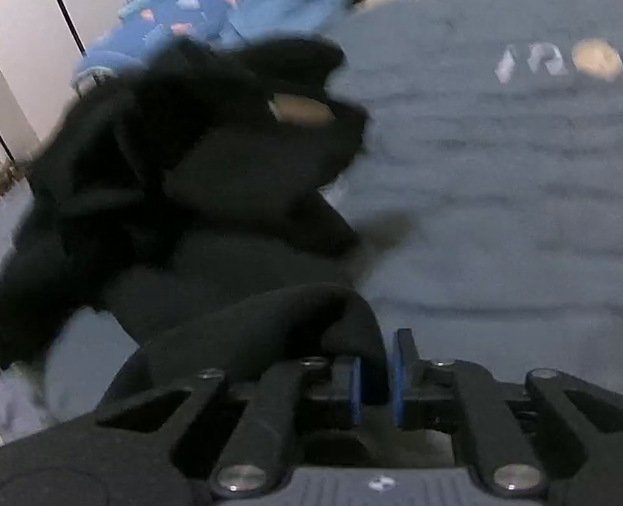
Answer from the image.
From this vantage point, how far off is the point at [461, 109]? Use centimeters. Seen from the camera, the point at [461, 109] lies at a depth of 40.9cm.
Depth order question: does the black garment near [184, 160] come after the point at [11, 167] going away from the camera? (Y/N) N
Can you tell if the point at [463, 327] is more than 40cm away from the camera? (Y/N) N
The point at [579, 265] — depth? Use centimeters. From the lens, the point at [579, 265] is about 25.5cm away.
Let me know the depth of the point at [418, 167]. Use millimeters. Measured from the camera, the point at [418, 167] is 368mm away.
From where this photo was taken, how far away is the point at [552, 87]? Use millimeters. The depth of the point at [552, 87] is 397mm.
